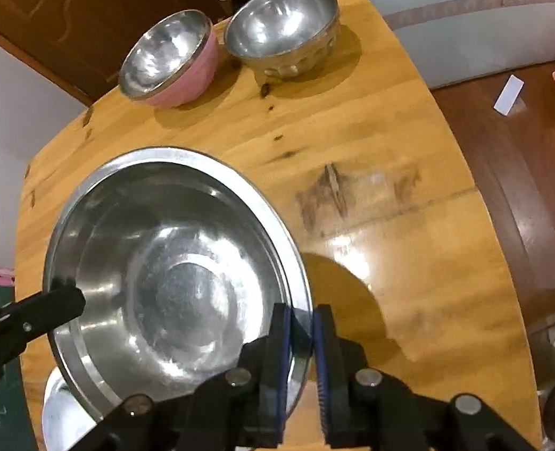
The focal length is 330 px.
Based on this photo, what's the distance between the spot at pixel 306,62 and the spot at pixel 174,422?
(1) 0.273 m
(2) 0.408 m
1
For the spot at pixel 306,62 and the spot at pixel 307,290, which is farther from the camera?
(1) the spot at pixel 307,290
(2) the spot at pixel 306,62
2
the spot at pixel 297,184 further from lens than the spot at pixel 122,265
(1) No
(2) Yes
2
